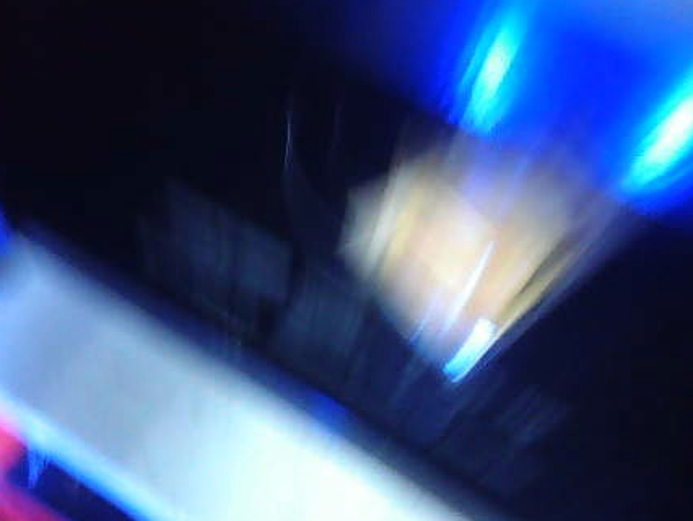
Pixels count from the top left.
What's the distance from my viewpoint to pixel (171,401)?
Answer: Roughly 34.9 centimetres
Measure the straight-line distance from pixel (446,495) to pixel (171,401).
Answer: Roughly 13.4 centimetres
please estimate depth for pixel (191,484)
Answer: Roughly 33.8 centimetres
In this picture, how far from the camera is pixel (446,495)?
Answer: Roughly 32.0 centimetres
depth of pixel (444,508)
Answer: Roughly 32.2 centimetres
